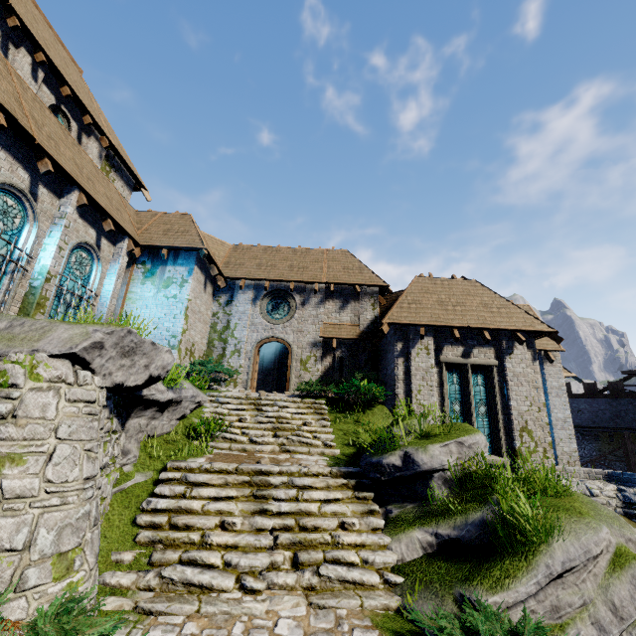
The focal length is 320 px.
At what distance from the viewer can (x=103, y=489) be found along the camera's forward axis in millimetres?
5820

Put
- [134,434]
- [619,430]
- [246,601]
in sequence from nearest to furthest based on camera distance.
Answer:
[246,601], [134,434], [619,430]

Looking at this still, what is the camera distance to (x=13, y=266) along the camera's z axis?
9133 millimetres

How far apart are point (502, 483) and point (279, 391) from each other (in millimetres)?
15851

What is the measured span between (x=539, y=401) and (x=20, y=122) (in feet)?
63.8

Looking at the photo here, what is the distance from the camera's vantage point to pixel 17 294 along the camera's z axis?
30.5ft

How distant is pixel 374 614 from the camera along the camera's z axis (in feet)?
16.2

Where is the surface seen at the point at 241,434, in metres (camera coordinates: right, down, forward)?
(-2.36, 3.62, 9.86)

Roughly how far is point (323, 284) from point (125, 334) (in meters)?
12.4

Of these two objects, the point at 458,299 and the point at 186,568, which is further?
the point at 458,299

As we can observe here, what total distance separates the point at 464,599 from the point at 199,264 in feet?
47.6

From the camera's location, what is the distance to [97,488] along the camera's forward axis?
4.73 m

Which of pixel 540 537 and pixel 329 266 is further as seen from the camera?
pixel 329 266

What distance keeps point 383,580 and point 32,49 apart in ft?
67.0

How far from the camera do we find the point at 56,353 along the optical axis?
15.6ft

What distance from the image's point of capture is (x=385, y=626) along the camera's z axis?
4.68m

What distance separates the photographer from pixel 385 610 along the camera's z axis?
5.08m

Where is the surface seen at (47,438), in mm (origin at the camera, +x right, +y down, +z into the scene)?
(-3589, 1600, 4215)

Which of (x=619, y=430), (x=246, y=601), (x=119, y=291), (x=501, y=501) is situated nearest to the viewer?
(x=246, y=601)

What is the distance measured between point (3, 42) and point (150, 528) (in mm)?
16915

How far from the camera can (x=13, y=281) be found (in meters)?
8.91

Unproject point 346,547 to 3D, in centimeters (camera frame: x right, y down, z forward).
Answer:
(54, 437, 606)

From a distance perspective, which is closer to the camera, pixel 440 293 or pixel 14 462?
pixel 14 462
